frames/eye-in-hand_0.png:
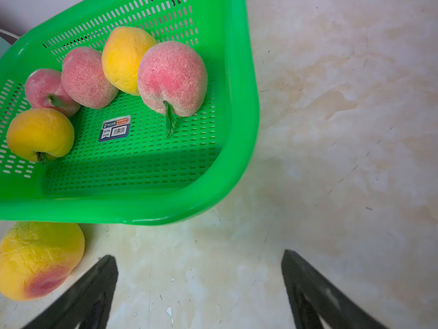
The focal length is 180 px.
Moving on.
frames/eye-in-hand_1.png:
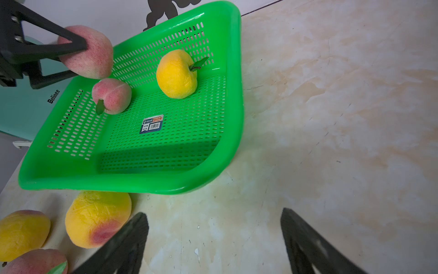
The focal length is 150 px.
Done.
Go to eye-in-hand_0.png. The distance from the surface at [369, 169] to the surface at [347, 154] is 1.9 cm.
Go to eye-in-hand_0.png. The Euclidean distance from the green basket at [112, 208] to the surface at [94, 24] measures 25.9 cm.
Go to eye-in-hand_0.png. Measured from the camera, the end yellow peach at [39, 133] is 22.7 cm away.
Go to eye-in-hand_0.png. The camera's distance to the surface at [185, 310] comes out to 17.2 cm.
